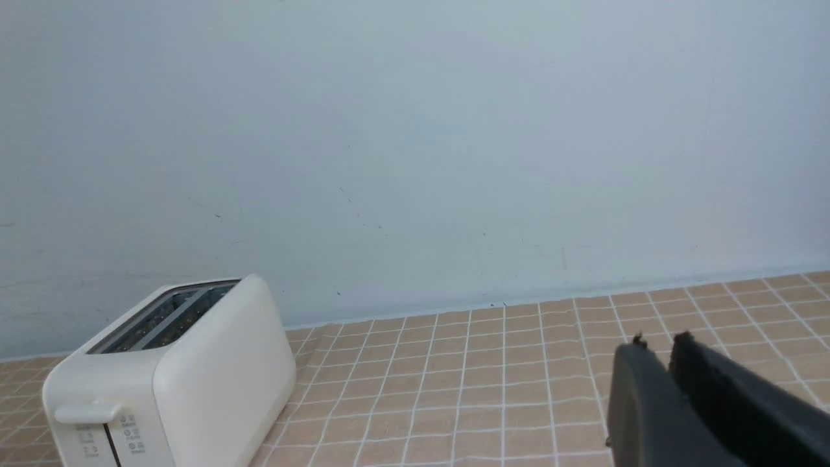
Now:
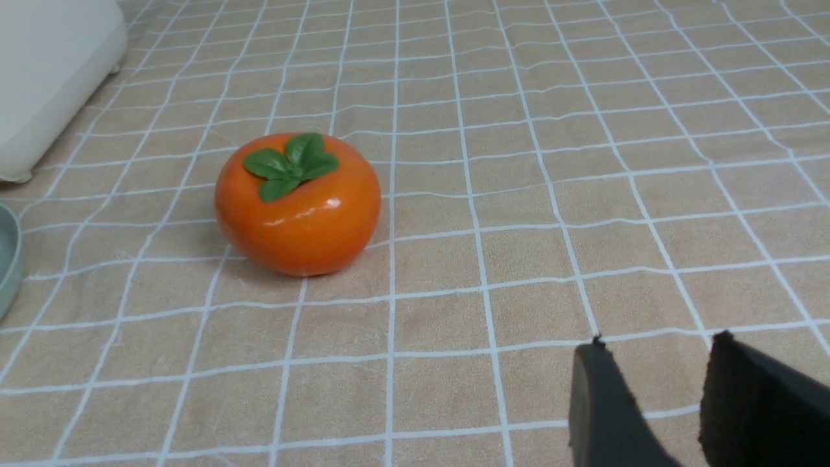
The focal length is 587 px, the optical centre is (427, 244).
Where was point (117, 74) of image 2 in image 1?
[283, 410]
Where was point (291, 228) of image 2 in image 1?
out of view
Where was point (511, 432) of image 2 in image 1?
out of view
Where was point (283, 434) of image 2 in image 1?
out of view
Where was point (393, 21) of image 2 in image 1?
[501, 363]
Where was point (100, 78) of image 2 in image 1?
[274, 420]
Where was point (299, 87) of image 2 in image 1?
[425, 432]
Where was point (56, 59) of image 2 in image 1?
[250, 418]
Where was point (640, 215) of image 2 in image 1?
out of view
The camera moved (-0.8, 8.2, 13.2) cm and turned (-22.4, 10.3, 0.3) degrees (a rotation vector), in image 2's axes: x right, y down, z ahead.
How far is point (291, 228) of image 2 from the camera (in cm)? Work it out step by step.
In image 1: out of view, so can't triangulate
Depth by eye ≈ 29.4 cm
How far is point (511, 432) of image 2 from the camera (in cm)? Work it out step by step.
In image 1: out of view, so can't triangulate
Depth by eye ≈ 25.2 cm
